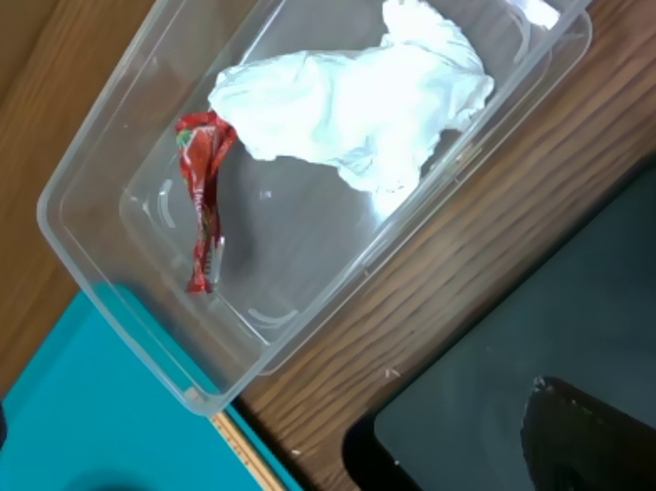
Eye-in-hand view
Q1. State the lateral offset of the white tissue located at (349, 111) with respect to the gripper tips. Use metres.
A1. 0.054 metres to the right

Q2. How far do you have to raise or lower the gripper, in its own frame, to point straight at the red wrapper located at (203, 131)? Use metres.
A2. 0.046 metres down

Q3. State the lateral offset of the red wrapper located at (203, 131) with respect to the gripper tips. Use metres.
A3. 0.043 metres to the left

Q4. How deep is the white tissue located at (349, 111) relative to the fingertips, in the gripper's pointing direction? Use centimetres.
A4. around 25.9 centimetres

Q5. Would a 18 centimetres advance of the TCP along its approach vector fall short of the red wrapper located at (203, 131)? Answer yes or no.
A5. yes

